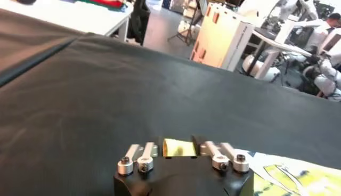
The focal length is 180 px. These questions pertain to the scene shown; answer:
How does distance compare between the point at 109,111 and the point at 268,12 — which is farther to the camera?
the point at 268,12

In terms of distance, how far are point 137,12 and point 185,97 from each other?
1.515m

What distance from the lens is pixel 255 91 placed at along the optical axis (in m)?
0.492

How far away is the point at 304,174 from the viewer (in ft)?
0.861

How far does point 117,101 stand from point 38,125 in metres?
0.117

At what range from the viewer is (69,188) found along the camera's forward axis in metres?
0.177

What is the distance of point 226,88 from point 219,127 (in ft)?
0.540

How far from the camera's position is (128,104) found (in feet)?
1.003

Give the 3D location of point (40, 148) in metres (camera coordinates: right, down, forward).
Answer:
(-0.150, 0.058, 0.200)

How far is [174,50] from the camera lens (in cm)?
286.3

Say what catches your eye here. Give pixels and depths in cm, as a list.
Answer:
- shirt (309, 178): 26.0 cm

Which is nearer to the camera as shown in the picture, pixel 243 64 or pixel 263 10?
pixel 263 10

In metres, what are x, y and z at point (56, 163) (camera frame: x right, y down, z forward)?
(-0.127, 0.072, 0.193)

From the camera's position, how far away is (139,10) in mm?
1625

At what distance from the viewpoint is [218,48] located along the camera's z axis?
1.265 m

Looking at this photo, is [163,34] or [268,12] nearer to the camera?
[268,12]

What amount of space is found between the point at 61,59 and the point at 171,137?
0.914 feet

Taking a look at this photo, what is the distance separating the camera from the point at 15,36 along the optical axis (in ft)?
1.229
